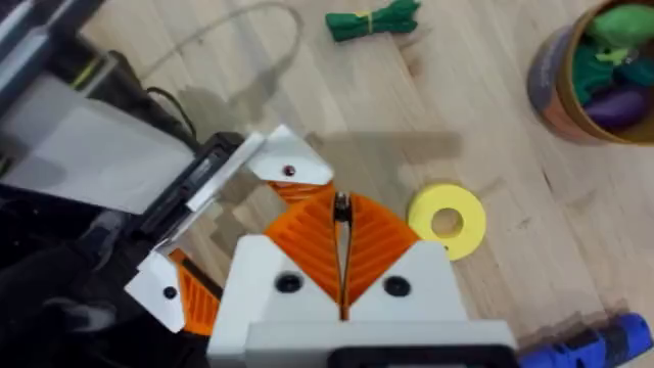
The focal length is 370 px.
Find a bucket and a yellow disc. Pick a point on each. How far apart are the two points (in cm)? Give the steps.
Bucket: pixel (568, 122), depth ≈ 37.0 cm
Yellow disc: pixel (439, 197), depth ≈ 42.8 cm
Gap across the image ≈ 13.6 cm
Depth gap = 42.8 − 37.0 = 5.8 cm
Straight-line distance = √(gap across the image² + depth gap²) = √(13.6² + 5.8²) = 14.8 cm
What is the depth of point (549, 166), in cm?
43.5
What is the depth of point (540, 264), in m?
0.453
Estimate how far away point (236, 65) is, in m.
0.426
